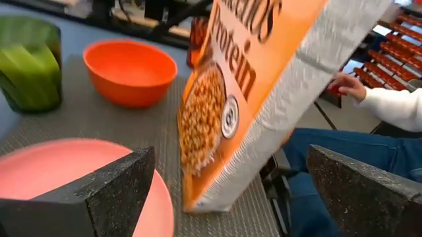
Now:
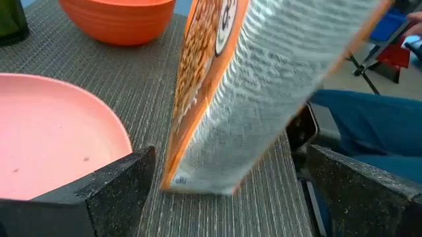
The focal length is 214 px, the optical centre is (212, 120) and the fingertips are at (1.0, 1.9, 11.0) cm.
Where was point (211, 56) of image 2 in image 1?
[219, 134]
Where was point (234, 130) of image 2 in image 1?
[238, 175]
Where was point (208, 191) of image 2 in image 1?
[215, 209]
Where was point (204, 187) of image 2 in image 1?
[214, 207]
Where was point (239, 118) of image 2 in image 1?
[241, 171]
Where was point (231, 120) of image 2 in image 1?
[237, 172]
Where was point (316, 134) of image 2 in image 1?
[275, 168]
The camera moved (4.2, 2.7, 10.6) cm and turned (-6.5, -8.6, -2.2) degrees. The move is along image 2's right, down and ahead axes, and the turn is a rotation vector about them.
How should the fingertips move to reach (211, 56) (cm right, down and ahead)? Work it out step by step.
Match in image 1: (219, 134)
Lens distortion: small
Corrected for the turn = (219, 134) rotated by (6.5, 8.6, 2.2) degrees = (251, 111)
Disparity in y = 111 - 56 = 55 px
Pixels from centre = 111 - 120 = -9 px
Depth = (focal length * move down - pixels from centre * move ahead) / disparity = (214 * 2.7 - (-9) * 10.6) / 55 = (577.8 - (-95.4)) / 55 = 673.2 / 55 = 12.2 cm
Right of the camera = (x - centre x) * depth / focal length = (211 - 212) * 12.2 / 214 = -0.1 cm
Down from the camera = (y - centre y) * depth / focal length = (56 - 120) * 12.2 / 214 = -3.6 cm
Offset = (right, down, depth) - fingertips = (-0.1, -3.6, 12.2) - (1.0, 1.9, 11.0) = (-1.1, -5.5, 1.2) cm
Between the fingers? no
